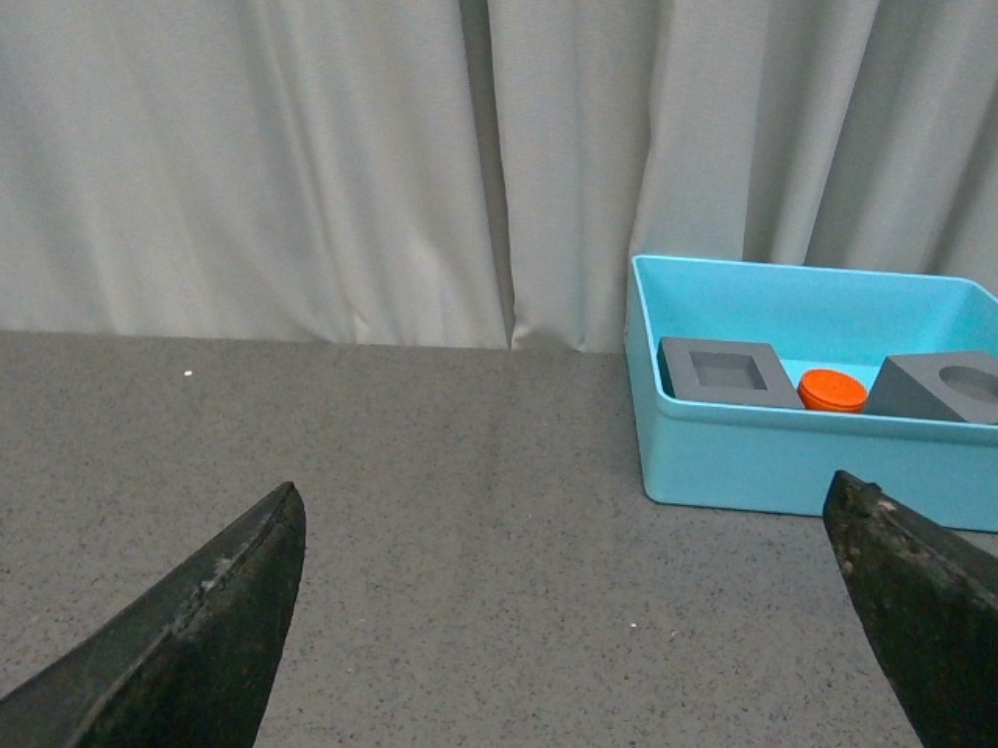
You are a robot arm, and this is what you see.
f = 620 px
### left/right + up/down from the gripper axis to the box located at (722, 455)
14.7 cm to the right, 19.3 cm down

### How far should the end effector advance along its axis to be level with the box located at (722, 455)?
27.0 cm

